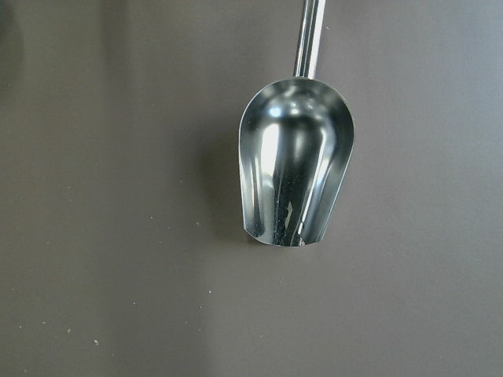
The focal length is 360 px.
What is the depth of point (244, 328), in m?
0.330
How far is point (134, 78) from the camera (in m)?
0.345
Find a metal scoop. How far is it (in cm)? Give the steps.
Position in the image: (295, 129)
Opposite edges: (240, 122), (352, 122)
Size in the image = 352 - 240 = 112 px
Actual size ~ 9.2 cm
Distance = focal length * actual size / size in the image = 360 * 9.2 / 112 = 29.6 cm
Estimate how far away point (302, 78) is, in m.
0.294
